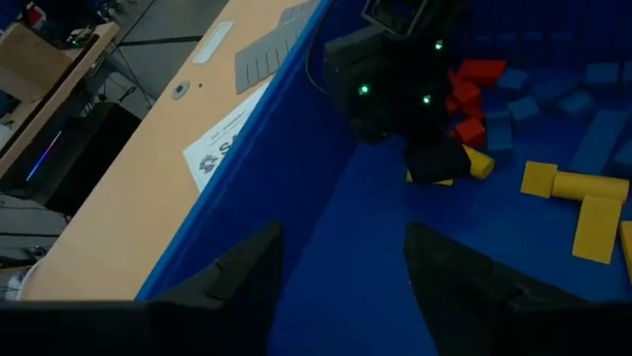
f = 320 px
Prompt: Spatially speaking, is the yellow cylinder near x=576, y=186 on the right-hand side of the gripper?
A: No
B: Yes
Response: B

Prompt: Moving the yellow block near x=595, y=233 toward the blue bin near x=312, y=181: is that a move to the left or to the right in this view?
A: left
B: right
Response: A

